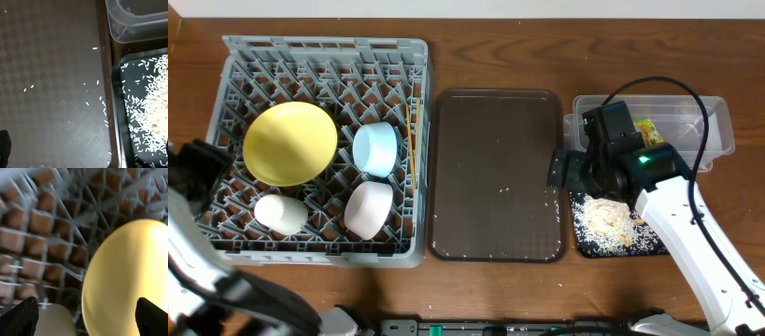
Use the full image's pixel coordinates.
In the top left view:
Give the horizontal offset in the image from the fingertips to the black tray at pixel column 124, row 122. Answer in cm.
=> right by 5.4 cm
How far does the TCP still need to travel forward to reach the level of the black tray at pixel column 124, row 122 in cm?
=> ~11.3 cm
